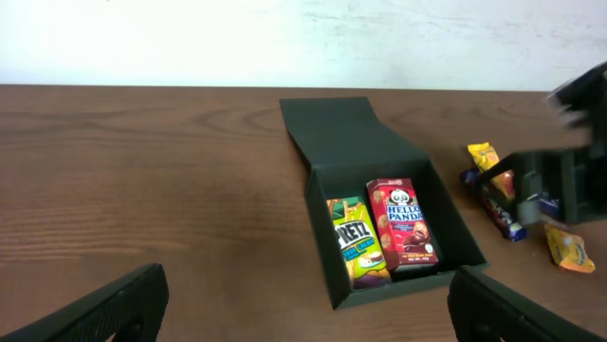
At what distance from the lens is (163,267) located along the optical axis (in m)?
0.409

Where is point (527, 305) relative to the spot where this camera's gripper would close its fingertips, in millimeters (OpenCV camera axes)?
(50, -4, -28)

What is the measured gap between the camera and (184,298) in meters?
0.391

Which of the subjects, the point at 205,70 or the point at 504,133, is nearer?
the point at 205,70

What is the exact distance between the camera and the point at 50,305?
0.364 metres

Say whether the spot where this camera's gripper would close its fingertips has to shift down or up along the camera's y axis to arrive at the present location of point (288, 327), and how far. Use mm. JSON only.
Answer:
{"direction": "down", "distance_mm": 163}

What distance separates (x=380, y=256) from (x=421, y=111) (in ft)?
1.322

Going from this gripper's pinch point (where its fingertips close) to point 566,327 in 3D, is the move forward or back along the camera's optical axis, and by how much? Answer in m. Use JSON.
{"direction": "back", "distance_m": 0.036}

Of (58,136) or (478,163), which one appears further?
(478,163)

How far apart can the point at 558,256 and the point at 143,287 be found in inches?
24.70

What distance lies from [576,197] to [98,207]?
567 mm

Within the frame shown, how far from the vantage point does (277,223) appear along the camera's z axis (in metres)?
0.475

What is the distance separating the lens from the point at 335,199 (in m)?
0.490

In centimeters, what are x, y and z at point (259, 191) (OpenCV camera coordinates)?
(-7.6, 3.2, 50.4)

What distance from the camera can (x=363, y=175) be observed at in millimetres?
483

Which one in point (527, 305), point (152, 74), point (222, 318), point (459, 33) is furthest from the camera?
point (459, 33)

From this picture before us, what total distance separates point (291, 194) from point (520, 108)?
25.70 inches

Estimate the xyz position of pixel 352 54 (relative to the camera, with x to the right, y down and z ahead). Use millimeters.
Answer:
(102, -257, 674)

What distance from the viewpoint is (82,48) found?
56.2 centimetres

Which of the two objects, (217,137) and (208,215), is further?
(217,137)

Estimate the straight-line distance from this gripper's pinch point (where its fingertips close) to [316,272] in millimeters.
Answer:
361

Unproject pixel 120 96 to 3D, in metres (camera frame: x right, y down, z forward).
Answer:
(-0.353, -0.144, 0.584)

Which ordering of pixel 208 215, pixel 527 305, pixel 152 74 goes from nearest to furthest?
pixel 527 305, pixel 208 215, pixel 152 74

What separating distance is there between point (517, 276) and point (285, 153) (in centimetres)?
42.8

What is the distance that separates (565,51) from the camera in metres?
0.775

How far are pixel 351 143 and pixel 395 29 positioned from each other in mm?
298

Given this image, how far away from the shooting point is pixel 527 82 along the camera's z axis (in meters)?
0.833
